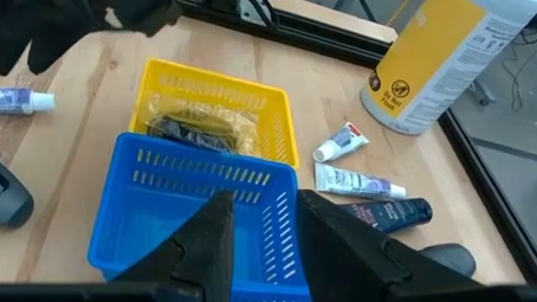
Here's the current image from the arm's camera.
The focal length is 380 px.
Horizontally in the photo, is the path from the blue bin at pixel x=166, y=177 to the small white tube at pixel x=347, y=141 to the right or to the left?
A) left B) right
B) right
Picture the gripper moving 20 centimetres forward the way it points: would its fingertips end up short of the small white tube at pixel x=347, y=141?
A) No B) Yes
B) Yes
